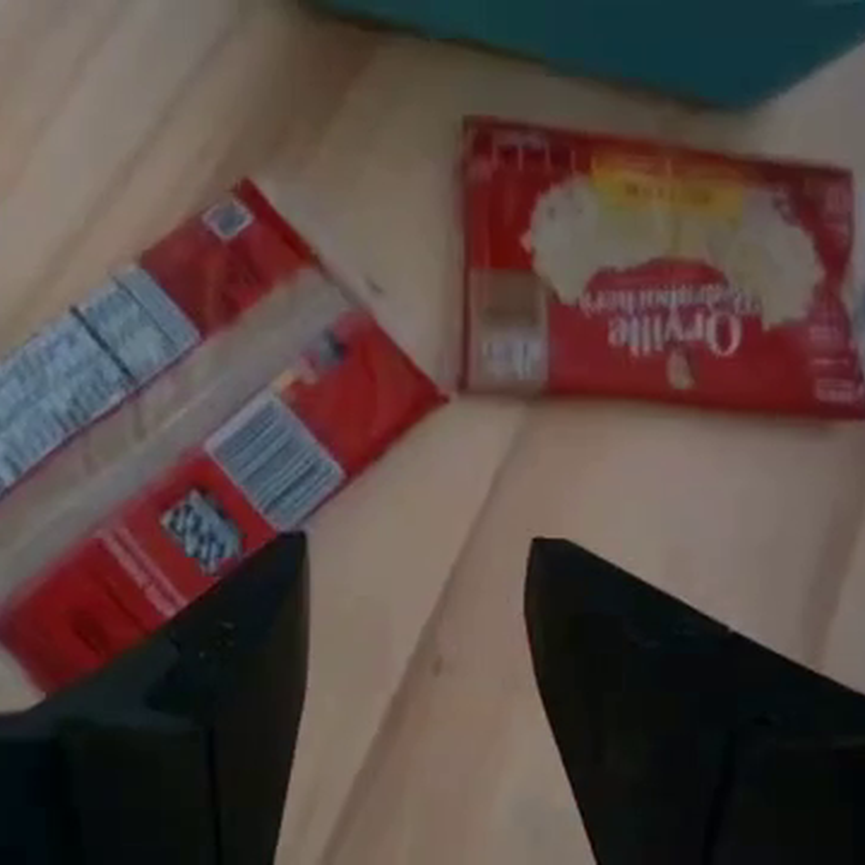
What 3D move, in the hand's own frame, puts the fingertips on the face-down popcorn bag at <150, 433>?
2.9 in to the left, 0.9 in down, 4.9 in forward
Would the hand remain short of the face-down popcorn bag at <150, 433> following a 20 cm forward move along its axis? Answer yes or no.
no
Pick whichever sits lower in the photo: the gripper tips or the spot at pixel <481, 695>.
the spot at pixel <481, 695>
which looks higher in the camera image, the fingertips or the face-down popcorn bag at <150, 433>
the face-down popcorn bag at <150, 433>
